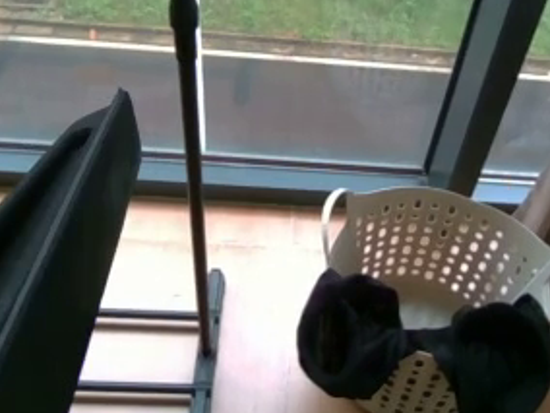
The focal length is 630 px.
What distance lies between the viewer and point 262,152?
1.256m

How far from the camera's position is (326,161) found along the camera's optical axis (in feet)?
4.103

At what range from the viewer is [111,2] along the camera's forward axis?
1066mm

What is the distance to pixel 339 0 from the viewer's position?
1.040 m

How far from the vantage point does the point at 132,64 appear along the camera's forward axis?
114.3 centimetres

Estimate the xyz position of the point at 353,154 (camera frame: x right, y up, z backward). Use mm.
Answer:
(160, 106, -1254)

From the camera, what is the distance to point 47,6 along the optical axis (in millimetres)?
1078

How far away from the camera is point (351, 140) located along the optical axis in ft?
4.097

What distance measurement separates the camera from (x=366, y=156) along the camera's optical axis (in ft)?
4.117

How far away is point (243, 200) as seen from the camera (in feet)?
3.854
